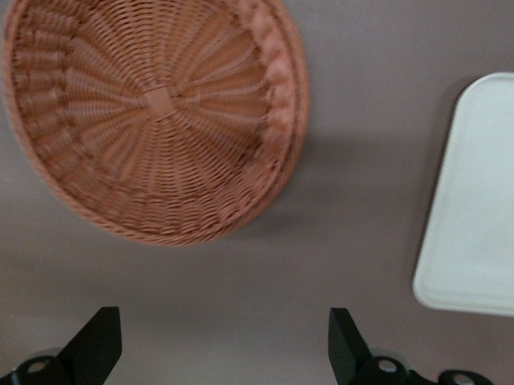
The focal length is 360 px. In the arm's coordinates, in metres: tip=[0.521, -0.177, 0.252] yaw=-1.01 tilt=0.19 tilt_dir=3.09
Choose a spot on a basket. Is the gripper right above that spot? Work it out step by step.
Basket: pixel (156, 102)
Going straight down, the gripper lands at: (261, 190)
Error right in the picture ~ -0.113 m
Error up in the picture ~ 0.081 m
Picture right, in the arm's axes = (cos(yaw), sin(yaw)) = (cos(-1.01), sin(-1.01)) = (0.532, -0.847)
Picture up, in the arm's axes = (-sin(yaw), cos(yaw)) = (0.847, 0.532)
Move = error right * picture right + error up * picture up = -0.113 * (0.532, -0.847) + 0.081 * (0.847, 0.532) = (0.008, 0.139) m
Target = tip + move = (0.521, -0.177) + (0.008, 0.139) = (0.529, -0.038) m
Length of the move = sqrt(0.008**2 + 0.139**2) = 0.139 m
Lined up (within 0.02 m)? 0.139 >= 0.02, so no
